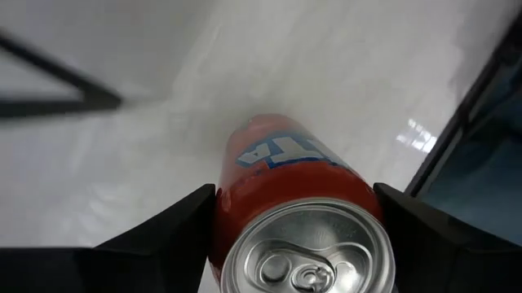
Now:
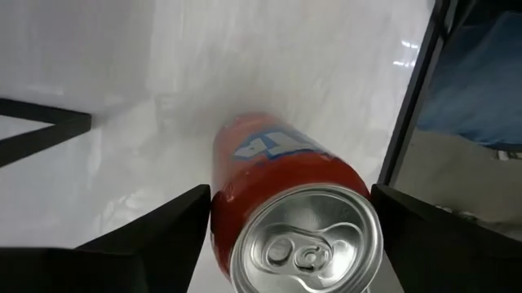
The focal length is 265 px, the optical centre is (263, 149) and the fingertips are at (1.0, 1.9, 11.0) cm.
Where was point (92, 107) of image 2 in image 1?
[123, 93]
